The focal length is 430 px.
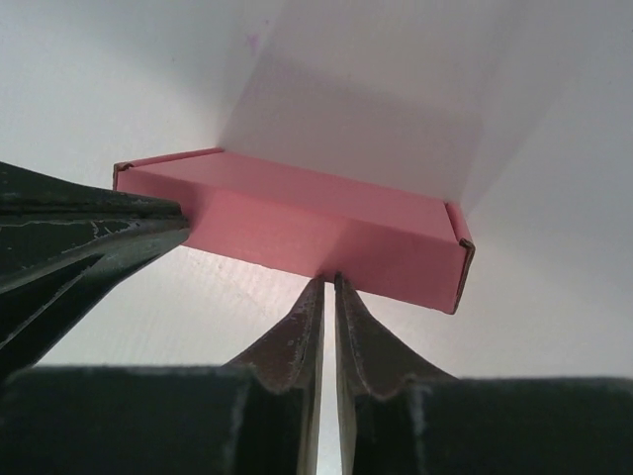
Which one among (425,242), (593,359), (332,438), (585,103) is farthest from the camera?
(332,438)

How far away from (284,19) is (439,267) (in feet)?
0.48

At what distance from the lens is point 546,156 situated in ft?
0.64

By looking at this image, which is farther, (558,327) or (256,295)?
(256,295)

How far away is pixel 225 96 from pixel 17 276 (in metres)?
0.16

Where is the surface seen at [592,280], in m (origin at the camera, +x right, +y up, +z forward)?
(0.135, -0.021, 0.202)

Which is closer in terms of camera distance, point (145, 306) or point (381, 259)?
point (381, 259)

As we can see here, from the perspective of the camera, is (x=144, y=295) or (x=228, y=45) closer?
(x=228, y=45)

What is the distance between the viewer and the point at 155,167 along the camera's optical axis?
16.2cm

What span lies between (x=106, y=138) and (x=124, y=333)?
12.0 centimetres

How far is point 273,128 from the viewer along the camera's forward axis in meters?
0.22

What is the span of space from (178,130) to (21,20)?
0.11 meters

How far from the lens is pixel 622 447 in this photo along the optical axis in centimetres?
2.9

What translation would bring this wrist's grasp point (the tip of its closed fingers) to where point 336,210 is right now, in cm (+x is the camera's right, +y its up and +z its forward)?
(0.3, 2.6, 0.0)

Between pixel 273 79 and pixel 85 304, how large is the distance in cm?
13.8

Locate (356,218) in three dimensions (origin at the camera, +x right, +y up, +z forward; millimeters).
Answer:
(14, 6, 144)

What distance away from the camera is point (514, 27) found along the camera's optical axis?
18.6 cm

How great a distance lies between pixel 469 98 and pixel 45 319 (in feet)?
0.62

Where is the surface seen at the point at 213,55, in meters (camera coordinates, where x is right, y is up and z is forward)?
(-0.053, 0.093, 0.220)

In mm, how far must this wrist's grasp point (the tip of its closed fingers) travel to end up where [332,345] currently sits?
102

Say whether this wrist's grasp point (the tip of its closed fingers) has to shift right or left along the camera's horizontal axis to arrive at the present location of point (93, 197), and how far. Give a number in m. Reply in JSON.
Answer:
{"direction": "left", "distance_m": 0.065}

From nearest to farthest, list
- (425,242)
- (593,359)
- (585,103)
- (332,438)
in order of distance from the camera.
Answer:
(425,242) < (585,103) < (593,359) < (332,438)

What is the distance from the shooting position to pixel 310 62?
0.21 meters

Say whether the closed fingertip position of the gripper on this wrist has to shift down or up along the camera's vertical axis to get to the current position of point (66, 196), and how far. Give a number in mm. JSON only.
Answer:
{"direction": "up", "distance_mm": 27}

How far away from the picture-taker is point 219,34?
0.22 m

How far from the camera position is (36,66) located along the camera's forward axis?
243 mm

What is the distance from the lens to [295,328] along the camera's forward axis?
0.10m
